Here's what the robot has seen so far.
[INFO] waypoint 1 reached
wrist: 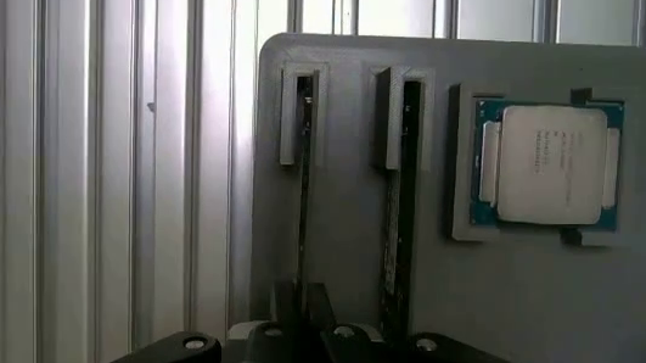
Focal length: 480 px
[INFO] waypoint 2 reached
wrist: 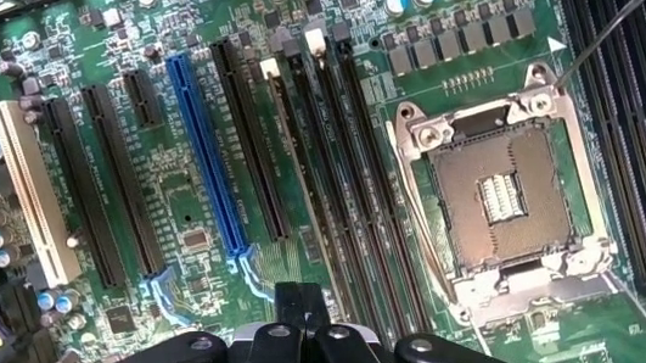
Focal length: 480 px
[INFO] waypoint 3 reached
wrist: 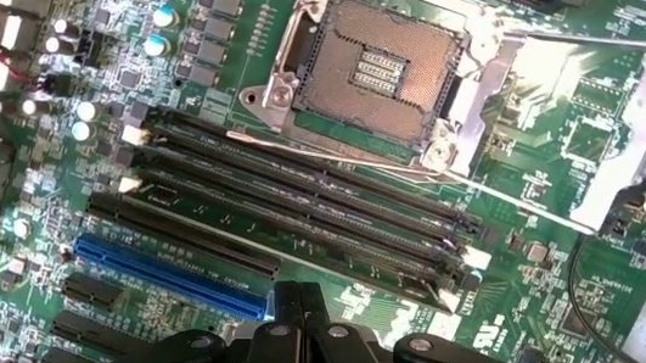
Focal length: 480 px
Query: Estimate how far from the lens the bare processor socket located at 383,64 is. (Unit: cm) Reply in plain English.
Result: The bare processor socket located at 383,64 sits 20.0 centimeters from the camera.
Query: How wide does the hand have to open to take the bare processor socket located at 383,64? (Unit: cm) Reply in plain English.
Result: The bare processor socket located at 383,64 measures 5.9 centimeters across.
